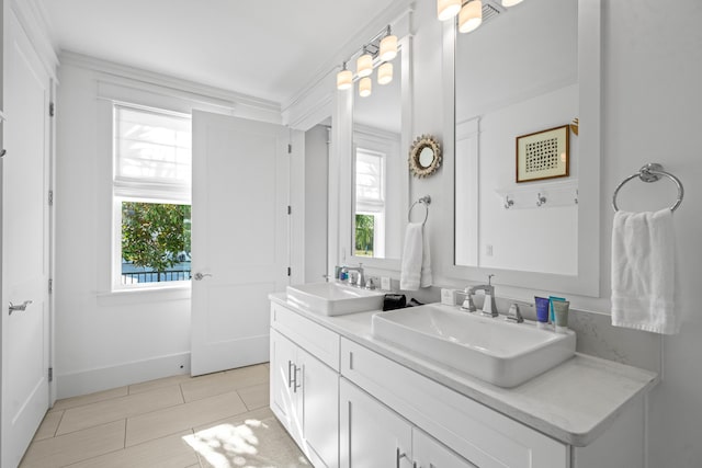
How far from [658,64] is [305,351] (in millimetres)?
1792

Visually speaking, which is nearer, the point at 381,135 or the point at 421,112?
the point at 421,112

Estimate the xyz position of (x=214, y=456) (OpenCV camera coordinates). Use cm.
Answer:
(-77, 125, 184)

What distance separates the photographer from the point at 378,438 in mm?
1208

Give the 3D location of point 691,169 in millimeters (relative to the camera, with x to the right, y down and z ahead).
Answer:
(947, -180, 908)

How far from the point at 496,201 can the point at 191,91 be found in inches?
113

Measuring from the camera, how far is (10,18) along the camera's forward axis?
1594mm

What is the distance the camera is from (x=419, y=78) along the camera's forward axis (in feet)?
5.76

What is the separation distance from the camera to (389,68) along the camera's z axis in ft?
6.17

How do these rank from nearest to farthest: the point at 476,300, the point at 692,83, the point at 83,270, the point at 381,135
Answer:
the point at 692,83 < the point at 476,300 < the point at 381,135 < the point at 83,270

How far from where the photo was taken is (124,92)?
8.91 feet

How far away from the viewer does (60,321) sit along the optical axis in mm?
2502

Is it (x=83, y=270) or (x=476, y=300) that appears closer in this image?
(x=476, y=300)

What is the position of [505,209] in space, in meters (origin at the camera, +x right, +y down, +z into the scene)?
(0.64, -0.10, 1.36)

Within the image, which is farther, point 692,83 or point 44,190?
point 44,190

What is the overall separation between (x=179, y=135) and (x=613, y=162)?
317 cm

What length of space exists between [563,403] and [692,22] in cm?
110

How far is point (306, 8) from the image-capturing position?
1966 millimetres

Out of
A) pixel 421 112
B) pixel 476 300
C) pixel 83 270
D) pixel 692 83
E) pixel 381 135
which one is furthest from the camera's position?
pixel 83 270

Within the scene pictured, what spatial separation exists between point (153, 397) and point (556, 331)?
2.81 m

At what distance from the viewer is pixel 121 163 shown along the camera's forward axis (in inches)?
107

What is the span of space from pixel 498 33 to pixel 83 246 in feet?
10.2

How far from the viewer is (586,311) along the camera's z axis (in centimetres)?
110
